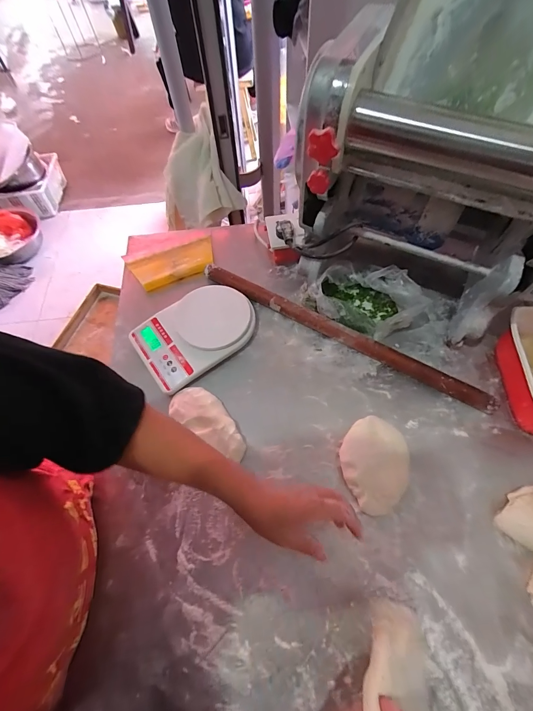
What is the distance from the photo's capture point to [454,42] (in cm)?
37.9

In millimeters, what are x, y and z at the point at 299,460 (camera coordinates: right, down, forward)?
(52, 164, 496)

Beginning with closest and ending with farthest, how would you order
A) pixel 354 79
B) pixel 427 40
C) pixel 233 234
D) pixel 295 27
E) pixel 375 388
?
pixel 354 79 → pixel 427 40 → pixel 375 388 → pixel 233 234 → pixel 295 27

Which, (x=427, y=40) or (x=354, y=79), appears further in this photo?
(x=427, y=40)

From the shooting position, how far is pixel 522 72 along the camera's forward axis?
357 millimetres

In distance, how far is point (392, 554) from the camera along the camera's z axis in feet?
1.426

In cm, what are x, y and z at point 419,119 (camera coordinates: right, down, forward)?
(16.1, -24.8, 33.3)

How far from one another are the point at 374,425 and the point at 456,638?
27.3cm

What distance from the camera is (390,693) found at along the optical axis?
0.284 m

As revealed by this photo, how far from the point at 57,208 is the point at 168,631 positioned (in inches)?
88.86

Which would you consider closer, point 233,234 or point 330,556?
point 330,556

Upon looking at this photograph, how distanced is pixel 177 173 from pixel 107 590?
899 mm

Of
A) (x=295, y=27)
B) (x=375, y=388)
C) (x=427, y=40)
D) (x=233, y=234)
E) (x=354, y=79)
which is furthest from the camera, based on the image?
(x=295, y=27)

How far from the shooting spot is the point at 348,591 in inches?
16.44

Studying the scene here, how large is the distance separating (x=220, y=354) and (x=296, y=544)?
12.65 inches

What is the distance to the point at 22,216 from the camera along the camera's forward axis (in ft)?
5.792

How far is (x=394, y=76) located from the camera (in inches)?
15.29

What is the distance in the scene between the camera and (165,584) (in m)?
0.430

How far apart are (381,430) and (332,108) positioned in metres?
0.424

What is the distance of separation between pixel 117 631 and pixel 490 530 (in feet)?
1.708

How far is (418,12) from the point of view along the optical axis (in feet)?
1.264

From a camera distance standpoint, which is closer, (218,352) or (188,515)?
(188,515)

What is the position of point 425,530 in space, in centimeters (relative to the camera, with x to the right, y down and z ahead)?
(22.2, 24.4, 44.2)
